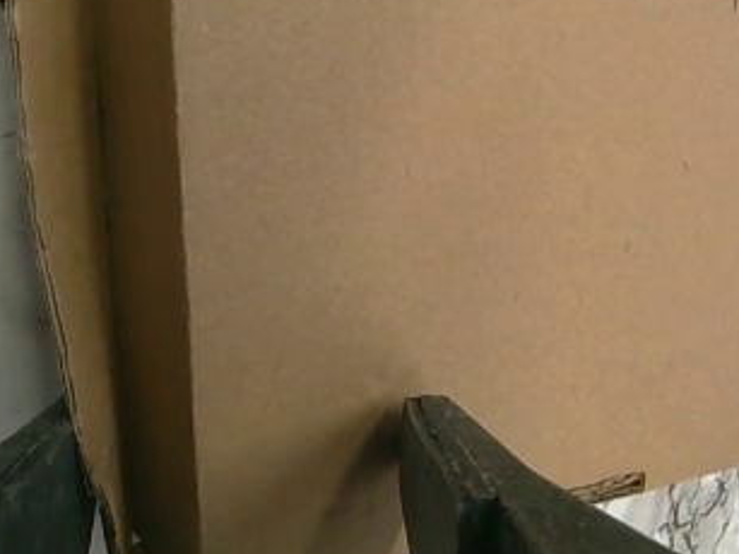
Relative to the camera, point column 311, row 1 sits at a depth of 0.135 meters.
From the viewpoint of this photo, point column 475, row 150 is 0.153 meters away.
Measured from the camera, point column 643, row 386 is 0.178 meters away.
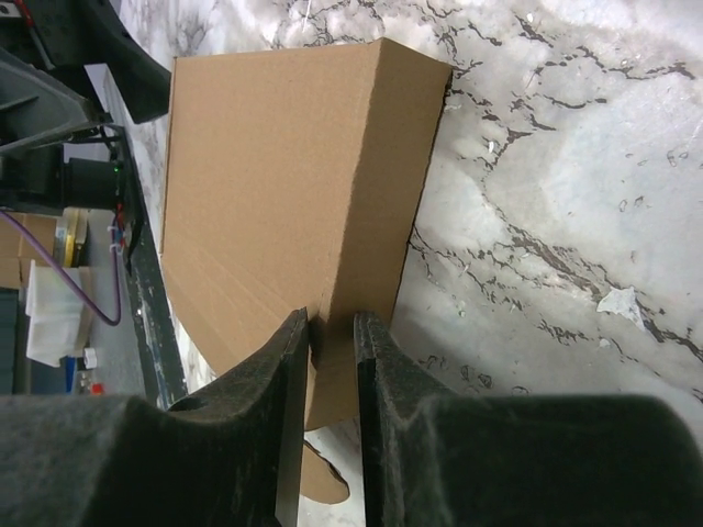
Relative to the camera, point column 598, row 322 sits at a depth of 0.104 meters.
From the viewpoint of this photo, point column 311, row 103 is 0.147 meters away.
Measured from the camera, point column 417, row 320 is 0.152 meters away.
